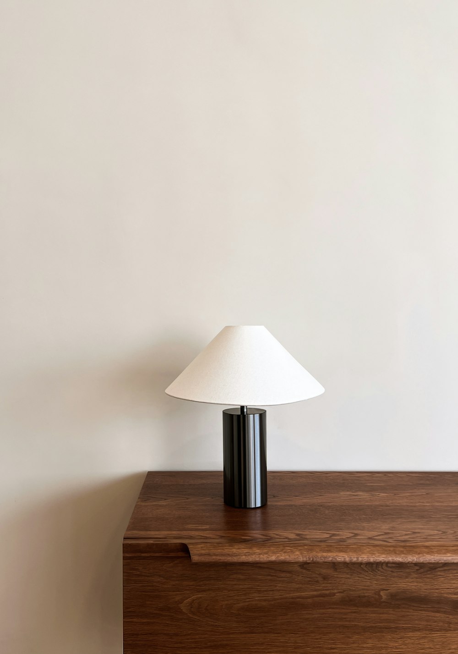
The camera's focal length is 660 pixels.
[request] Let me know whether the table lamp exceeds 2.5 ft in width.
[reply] nope
